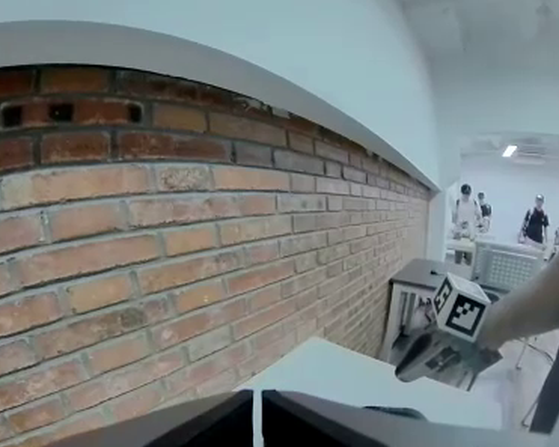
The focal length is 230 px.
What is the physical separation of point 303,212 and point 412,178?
1527mm

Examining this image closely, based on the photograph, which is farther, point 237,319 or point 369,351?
point 369,351

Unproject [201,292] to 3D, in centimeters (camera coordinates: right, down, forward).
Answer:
(-15.8, 13.6, 42.5)

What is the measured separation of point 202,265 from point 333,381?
45.6 centimetres

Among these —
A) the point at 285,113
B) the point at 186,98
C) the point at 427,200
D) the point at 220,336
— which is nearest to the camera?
the point at 186,98

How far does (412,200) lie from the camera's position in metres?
1.82

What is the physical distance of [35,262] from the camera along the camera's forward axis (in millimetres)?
218

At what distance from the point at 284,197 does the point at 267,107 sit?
0.772 feet

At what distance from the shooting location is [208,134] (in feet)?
1.49

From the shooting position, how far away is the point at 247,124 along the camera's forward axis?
532 millimetres

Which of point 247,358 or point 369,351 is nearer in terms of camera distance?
point 247,358

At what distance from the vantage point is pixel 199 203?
435 millimetres

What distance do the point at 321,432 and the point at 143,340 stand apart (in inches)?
15.76

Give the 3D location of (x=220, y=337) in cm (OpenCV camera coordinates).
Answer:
(-13.0, 25.5, 45.4)

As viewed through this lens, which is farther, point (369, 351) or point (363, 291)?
point (369, 351)

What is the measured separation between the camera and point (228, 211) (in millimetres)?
487

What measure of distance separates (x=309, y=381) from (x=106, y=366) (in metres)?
0.49

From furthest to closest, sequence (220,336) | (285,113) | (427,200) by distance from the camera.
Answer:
1. (427,200)
2. (285,113)
3. (220,336)

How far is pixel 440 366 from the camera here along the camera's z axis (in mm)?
285

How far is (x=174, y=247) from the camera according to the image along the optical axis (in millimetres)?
391

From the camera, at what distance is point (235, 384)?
0.48m

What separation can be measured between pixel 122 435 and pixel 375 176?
1252 millimetres

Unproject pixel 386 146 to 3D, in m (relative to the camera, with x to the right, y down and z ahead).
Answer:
(0.417, -0.311, 0.889)
